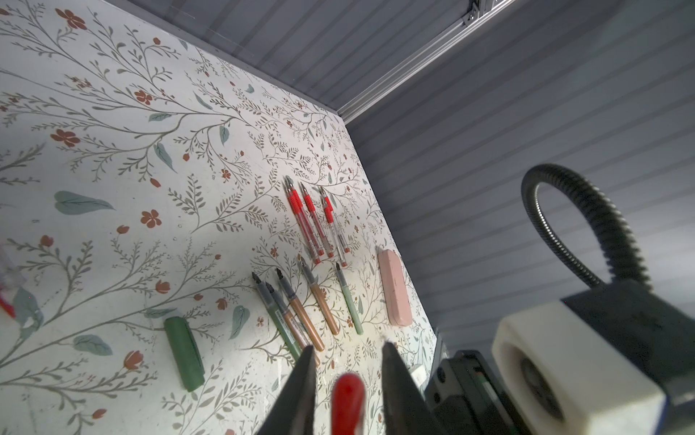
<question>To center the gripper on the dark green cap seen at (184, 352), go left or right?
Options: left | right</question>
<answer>left</answer>
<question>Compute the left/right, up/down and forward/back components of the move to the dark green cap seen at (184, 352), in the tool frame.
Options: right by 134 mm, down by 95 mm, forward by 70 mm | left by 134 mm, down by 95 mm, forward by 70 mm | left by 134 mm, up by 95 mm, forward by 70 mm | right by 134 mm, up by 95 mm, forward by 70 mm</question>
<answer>left by 134 mm, down by 95 mm, forward by 70 mm</answer>
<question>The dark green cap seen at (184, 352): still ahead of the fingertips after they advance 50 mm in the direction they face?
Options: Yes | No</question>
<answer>Yes</answer>
